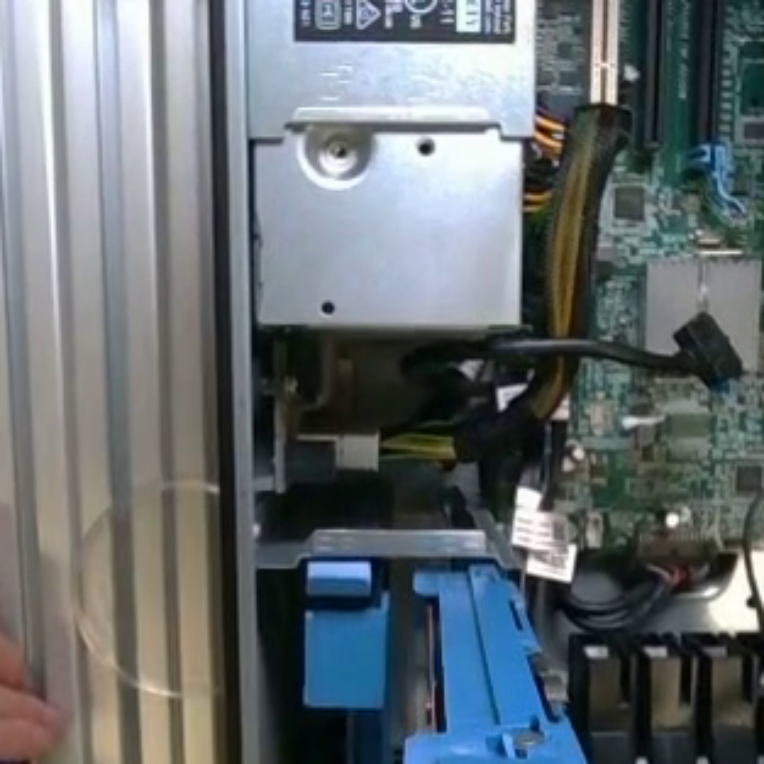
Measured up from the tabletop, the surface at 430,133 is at 168 millimeters.
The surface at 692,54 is 21 millimeters above the tabletop.
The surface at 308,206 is 168 millimeters above the tabletop.
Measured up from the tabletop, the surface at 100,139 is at 0 millimeters.
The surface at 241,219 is 173 millimeters above the tabletop.
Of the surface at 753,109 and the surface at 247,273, the surface at 753,109 is lower.
